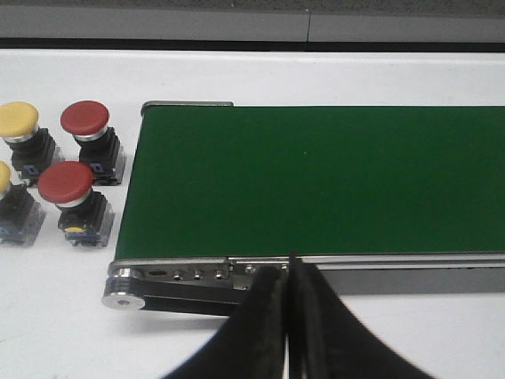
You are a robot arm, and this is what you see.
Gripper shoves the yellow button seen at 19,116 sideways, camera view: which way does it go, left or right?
Left
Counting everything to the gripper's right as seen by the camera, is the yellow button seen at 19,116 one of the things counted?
No
